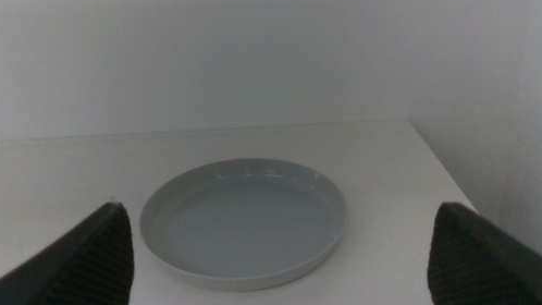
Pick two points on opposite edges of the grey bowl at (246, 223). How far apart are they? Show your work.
Actual span ≈ 18.0 cm
Edges: (139, 224), (345, 224)
Span in pixels = 345 - 139 = 206 px
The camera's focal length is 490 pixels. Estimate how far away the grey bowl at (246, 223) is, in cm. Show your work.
Depth = focal length * actual span / span in pixels = 490 * 18.0 / 206 = 42.8 cm
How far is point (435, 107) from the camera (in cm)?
66.7
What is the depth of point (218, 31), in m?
0.620
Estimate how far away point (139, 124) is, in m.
0.666
